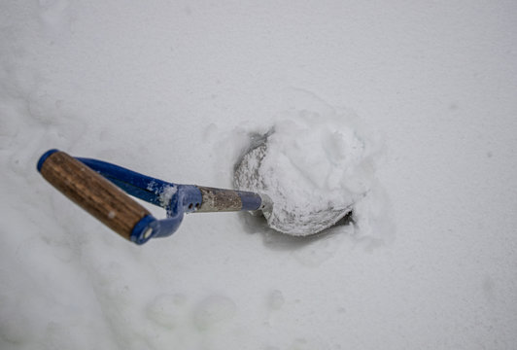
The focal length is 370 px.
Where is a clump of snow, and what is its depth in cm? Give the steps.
Location: (311, 168)
Edge pixels: (238, 188), (372, 134)
Span in pixels = sqrt((372 - 238)**2 + (188 - 134)**2) = 144 px
Physical span ~ 27.1 cm
Distance from the camera = focal length * physical span / span in pixels = 370 * 27.1 / 144 = 69.6 cm
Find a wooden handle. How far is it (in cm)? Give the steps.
Location: (92, 192)
Edge pixels: (42, 157), (136, 224)
Span in pixels = sqrt((136 - 42)**2 + (224 - 157)**2) = 115 px
Physical span ~ 10.0 cm
Distance from the camera = focal length * physical span / span in pixels = 370 * 10.0 / 115 = 32.2 cm
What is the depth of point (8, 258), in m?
0.62
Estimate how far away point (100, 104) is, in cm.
65.7
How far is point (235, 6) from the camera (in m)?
0.67
